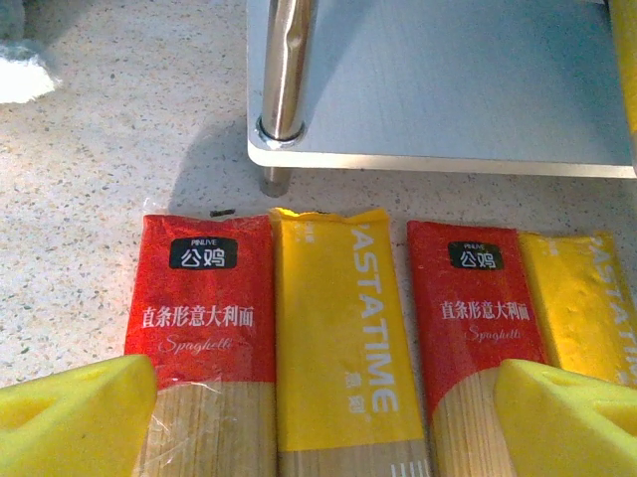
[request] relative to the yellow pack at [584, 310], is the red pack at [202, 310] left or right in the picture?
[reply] Left.
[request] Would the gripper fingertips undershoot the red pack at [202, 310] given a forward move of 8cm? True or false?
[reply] True.
